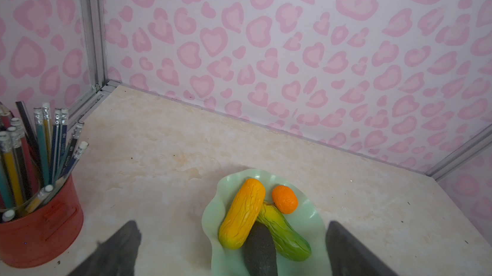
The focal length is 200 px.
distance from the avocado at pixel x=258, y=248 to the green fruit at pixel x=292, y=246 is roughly 7cm
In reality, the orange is 4cm wide.
